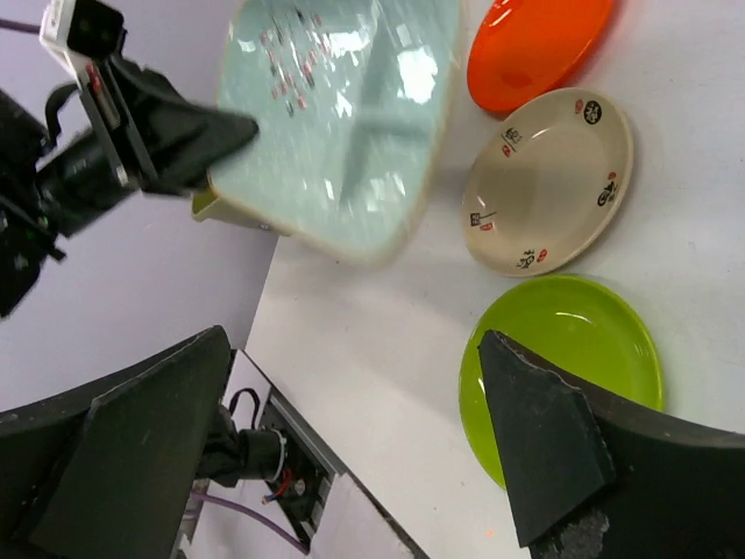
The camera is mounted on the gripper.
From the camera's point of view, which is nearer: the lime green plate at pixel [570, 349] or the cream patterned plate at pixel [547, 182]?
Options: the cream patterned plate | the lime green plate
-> the lime green plate
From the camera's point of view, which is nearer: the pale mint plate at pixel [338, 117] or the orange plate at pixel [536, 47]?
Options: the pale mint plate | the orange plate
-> the pale mint plate
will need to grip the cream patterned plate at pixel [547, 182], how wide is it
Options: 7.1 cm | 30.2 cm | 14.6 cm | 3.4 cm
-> 14.6 cm
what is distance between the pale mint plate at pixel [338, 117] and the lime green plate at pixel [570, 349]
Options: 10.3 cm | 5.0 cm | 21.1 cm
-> 21.1 cm
